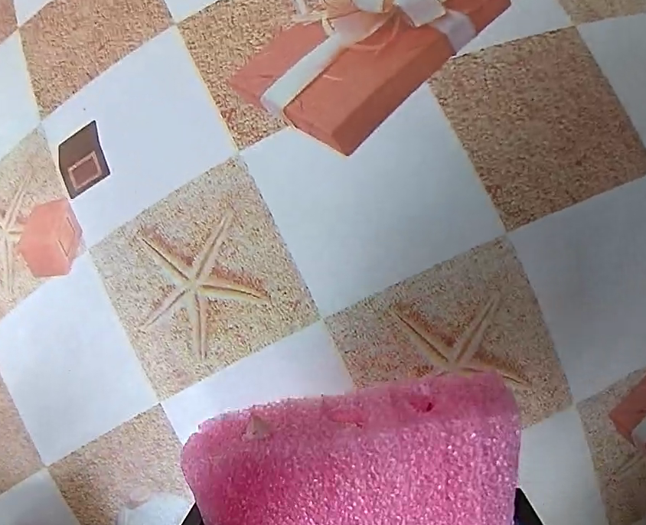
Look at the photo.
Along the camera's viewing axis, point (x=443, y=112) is 14.0 centimetres out.
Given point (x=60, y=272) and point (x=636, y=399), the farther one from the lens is point (x=60, y=272).
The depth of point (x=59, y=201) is 15.4 centimetres.
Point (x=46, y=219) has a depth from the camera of 15.5 centimetres.
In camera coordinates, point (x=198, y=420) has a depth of 14.3 centimetres.
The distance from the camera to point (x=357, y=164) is 14.2 centimetres.
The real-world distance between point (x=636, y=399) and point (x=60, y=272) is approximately 20.6 centimetres.
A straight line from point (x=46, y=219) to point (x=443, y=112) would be 14.2 centimetres long.
